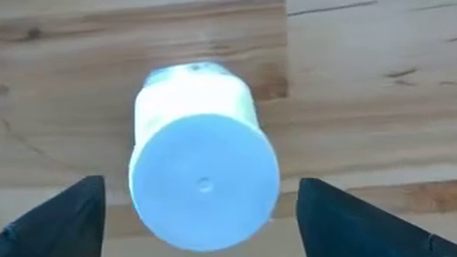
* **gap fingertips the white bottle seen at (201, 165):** 12mm
